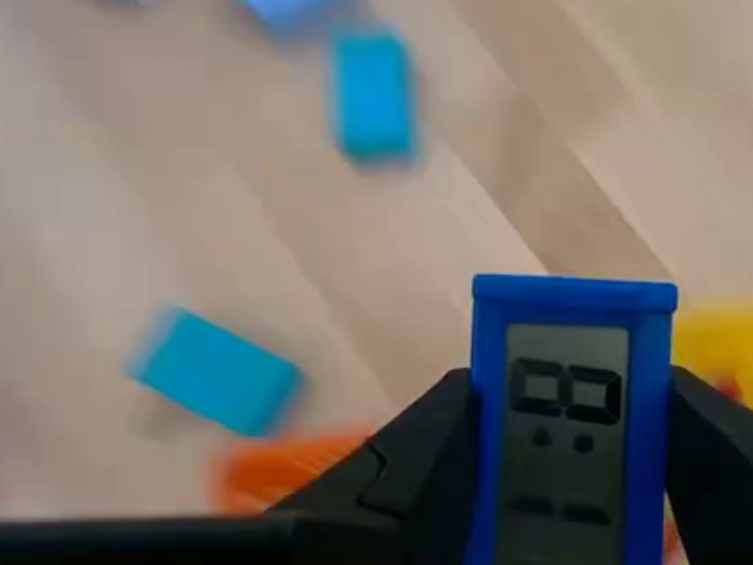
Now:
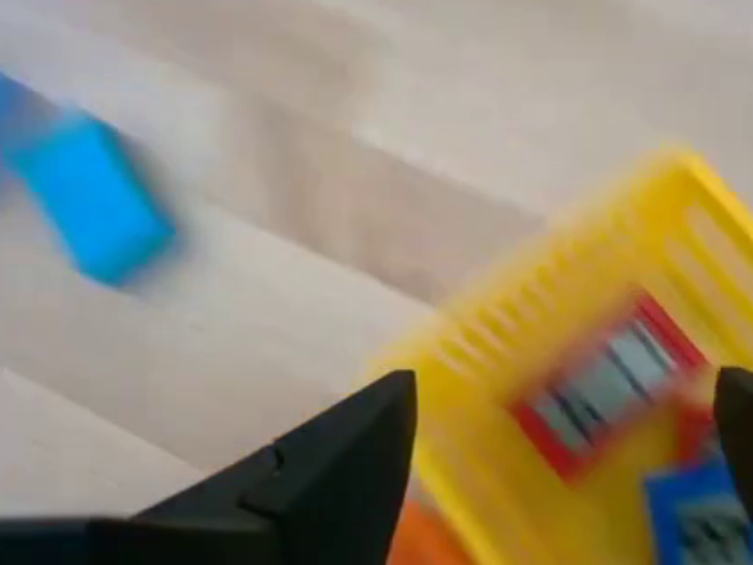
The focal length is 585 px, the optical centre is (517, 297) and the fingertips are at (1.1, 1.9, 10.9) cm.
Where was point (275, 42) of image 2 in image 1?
[552, 55]
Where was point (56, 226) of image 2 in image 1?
[336, 97]
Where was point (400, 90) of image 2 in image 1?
[620, 137]
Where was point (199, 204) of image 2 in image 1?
[436, 134]
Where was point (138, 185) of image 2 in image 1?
[407, 100]
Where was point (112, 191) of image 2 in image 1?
[389, 94]
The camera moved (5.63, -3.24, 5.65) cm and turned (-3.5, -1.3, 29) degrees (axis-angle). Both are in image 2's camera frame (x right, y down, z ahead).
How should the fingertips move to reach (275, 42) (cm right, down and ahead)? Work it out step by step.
Match in image 1: (552, 55)
Lens distortion: small
Without the rotation = (552, 55) rotated by (3.5, 1.3, -29) degrees = (432, 24)
Parallax in x = 432 - 275 = 157 px
Pixels from centre = 432 - 517 = -85 px
Depth = (focal length * move right - pixels from centre * move ahead) / parallax = (585 * 5.63 - (-85) * 5.65) / 157 = (3293.55 - (-480.25)) / 157 = 3773.8 / 157 = 24.0 cm
Right of the camera ≈ -10.0 cm
Down from the camera ≈ -10.6 cm
From the fingertips = (right, down, depth) - fingertips = (-10.0, -10.6, 24.0) - (1.1, 1.9, 10.9) = (-11.1, -12.5, 13.1) cm
Between the fingers? no
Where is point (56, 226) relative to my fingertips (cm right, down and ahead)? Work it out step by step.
Match in image 1: (336, 97)
Lens distortion: small
Without the rotation = (336, 97) rotated by (3.5, 1.3, -29) degrees = (263, 171)
Parallax in x = 263 - 56 = 207 px
Pixels from centre = 263 - 517 = -254 px
Depth = (focal length * move right - pixels from centre * move ahead) / parallax = (585 * 5.63 - (-254) * 5.65) / 207 = (3293.55 - (-1435.1)) / 207 = 4728.65 / 207 = 22.8 cm
Right of the camera ≈ -18.2 cm
Down from the camera ≈ -2.8 cm
From the fingertips = (right, down, depth) - fingertips = (-18.2, -2.8, 22.8) - (1.1, 1.9, 10.9) = (-19.3, -4.7, 11.9) cm
Between the fingers? no
